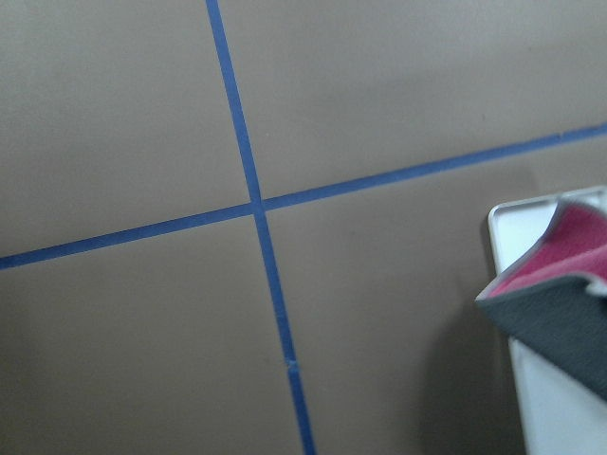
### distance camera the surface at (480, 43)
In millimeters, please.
380 millimeters

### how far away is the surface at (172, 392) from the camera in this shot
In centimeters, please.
36.2 centimeters

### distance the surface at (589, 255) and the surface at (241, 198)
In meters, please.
0.250 meters

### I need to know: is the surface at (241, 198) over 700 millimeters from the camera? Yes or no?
no

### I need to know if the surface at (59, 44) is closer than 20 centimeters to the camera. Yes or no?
no

